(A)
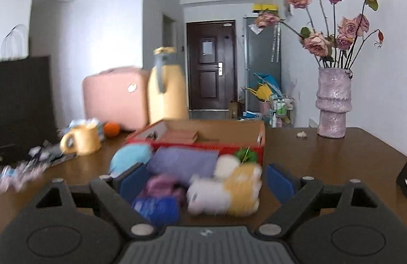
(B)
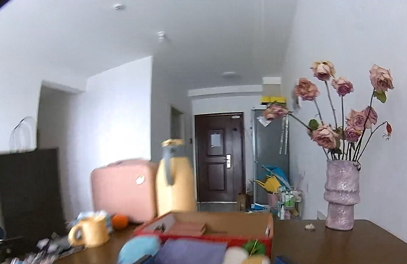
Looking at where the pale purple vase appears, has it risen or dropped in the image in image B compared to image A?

dropped

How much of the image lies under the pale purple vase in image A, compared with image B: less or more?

more

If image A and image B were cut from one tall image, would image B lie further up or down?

up

